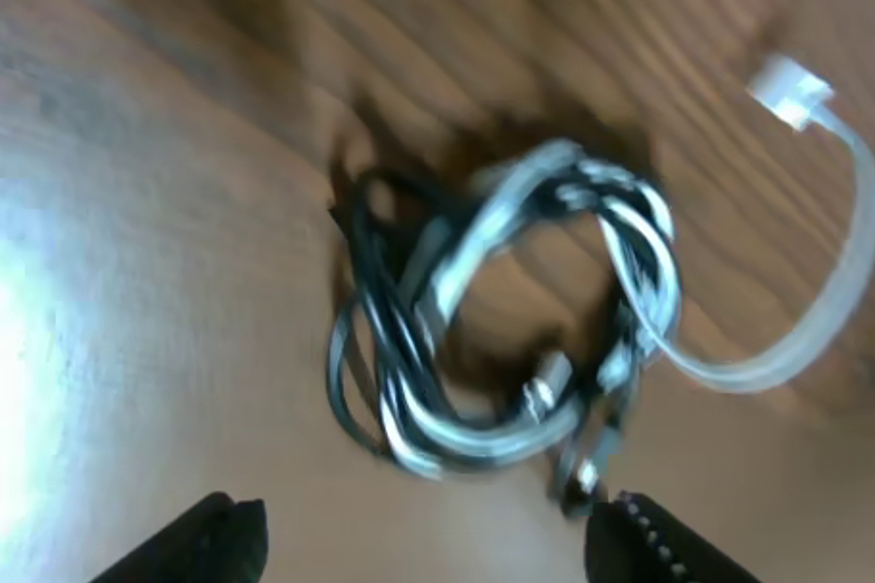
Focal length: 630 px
- the white plug left/right of gripper: right
- fingertips to the white plug along approach axis: 14.5 centimeters
